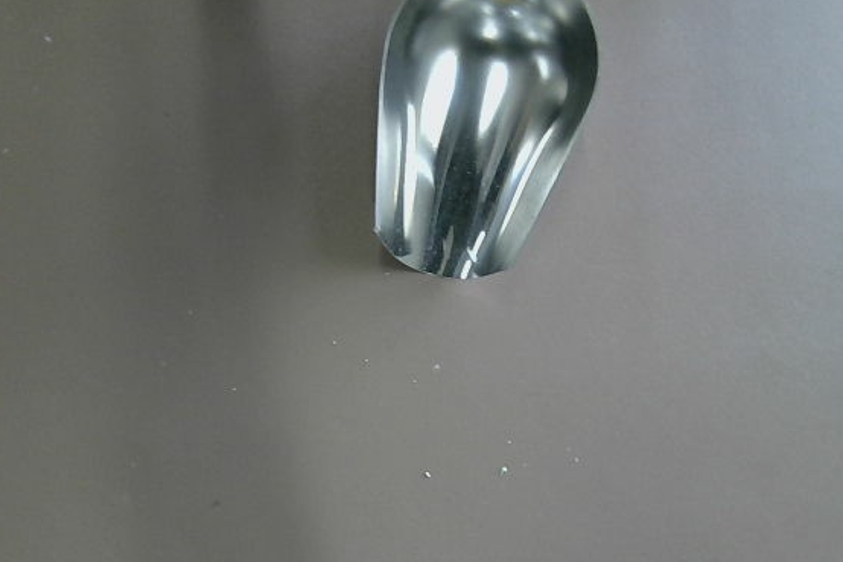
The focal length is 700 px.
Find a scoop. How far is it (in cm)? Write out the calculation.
Position in the image: (492, 51)
Edges: (380, 99), (580, 119)
Apparent span = √((580 − 380)² + (119 − 99)²) = 201 px
True span ≈ 9.2 cm
Distance from the camera = focal length × true span ÷ apparent span = 700 × 9.2 ÷ 201 = 32.0 cm
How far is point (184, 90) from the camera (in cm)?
34.2
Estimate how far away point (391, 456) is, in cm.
35.7
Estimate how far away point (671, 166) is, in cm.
36.3
